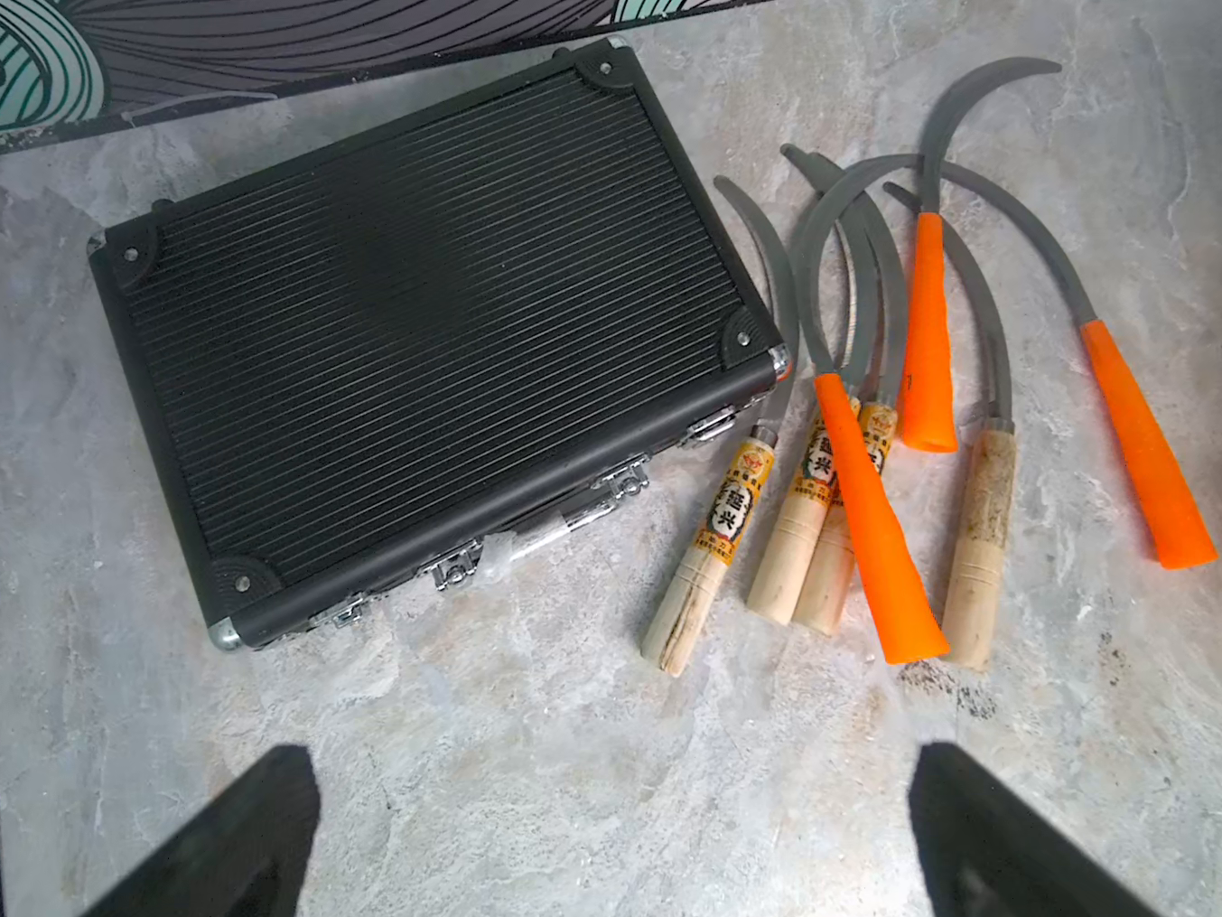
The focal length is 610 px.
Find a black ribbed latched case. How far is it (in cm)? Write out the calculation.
Pixel: (451, 313)
Endpoints: (151, 451), (709, 202)
Apparent span = √((709 - 151)² + (451 - 202)²) = 611 px
True span ≈ 29.2 cm
Depth = focal length · true span / apparent span = 610 · 29.2 / 611 = 29.2 cm
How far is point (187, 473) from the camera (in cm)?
27.5
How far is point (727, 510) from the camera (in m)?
0.330
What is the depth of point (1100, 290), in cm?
39.8
